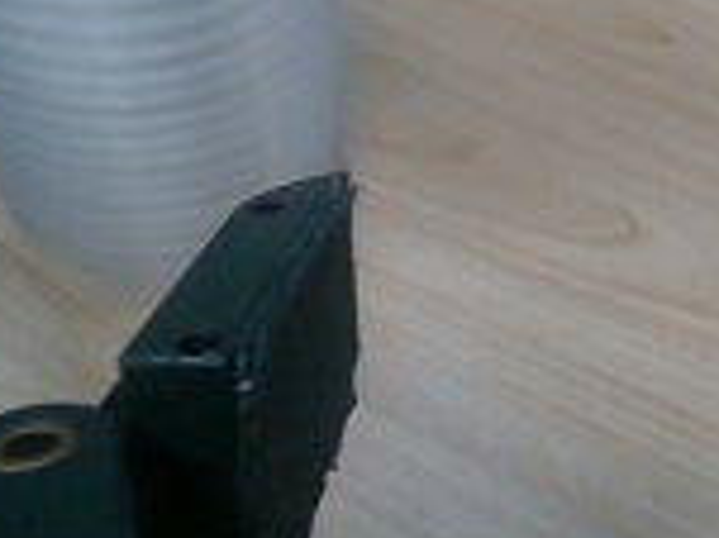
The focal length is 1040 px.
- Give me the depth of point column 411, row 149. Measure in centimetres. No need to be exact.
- roughly 24 cm
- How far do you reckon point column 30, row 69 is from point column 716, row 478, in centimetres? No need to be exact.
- roughly 14 cm
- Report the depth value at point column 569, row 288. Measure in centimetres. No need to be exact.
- roughly 21 cm
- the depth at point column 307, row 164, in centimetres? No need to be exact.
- roughly 20 cm
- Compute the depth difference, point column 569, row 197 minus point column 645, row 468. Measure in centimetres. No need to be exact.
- roughly 4 cm
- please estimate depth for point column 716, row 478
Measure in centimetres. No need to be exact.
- roughly 19 cm
